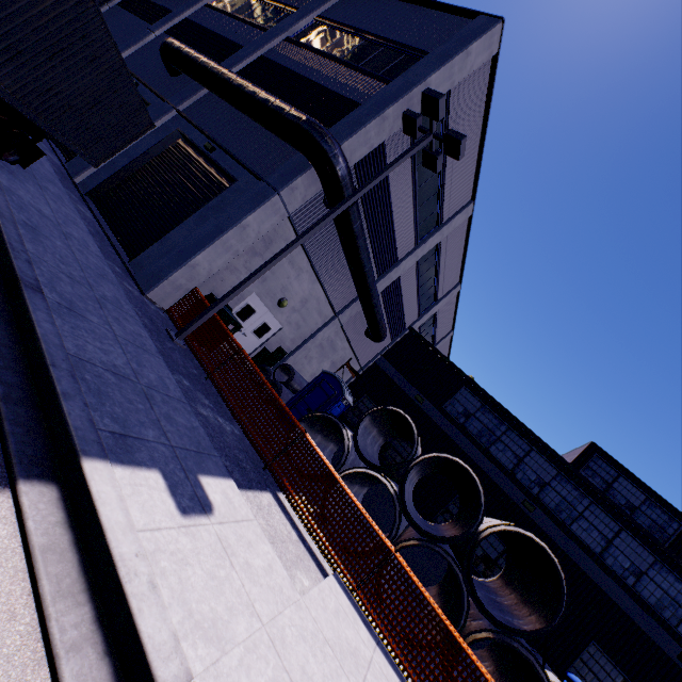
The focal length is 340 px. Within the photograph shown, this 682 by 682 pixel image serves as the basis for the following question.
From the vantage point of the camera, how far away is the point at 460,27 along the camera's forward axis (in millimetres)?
12484

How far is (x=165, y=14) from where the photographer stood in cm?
1941

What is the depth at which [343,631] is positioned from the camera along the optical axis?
5.07 m

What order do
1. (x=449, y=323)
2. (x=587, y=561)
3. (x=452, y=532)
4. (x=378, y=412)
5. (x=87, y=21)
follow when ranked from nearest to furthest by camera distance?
(x=87, y=21) < (x=452, y=532) < (x=378, y=412) < (x=587, y=561) < (x=449, y=323)

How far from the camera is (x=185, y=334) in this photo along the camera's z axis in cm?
947

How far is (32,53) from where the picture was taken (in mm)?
6047

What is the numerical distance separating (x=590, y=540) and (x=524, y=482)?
2813 millimetres

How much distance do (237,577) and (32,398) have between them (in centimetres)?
292

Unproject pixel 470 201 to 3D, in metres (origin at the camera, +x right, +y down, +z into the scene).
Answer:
(7.15, -7.68, 18.83)

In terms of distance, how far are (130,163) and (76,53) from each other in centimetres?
775

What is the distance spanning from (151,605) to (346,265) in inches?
559

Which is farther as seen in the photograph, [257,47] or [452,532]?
[257,47]

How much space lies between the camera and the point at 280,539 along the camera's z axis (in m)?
5.91

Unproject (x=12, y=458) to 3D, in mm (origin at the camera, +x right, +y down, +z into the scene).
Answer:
(-2749, 985, 2852)

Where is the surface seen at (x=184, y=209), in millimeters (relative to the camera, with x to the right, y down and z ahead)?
(-5530, -4661, 12078)

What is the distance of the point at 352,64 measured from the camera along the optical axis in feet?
42.7

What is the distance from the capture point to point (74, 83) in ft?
24.0

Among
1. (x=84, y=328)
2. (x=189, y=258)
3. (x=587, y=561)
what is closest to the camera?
(x=84, y=328)

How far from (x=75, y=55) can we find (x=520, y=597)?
52.2ft

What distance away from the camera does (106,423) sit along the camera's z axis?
389 centimetres

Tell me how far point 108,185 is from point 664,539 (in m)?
27.7

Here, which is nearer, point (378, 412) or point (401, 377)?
point (378, 412)
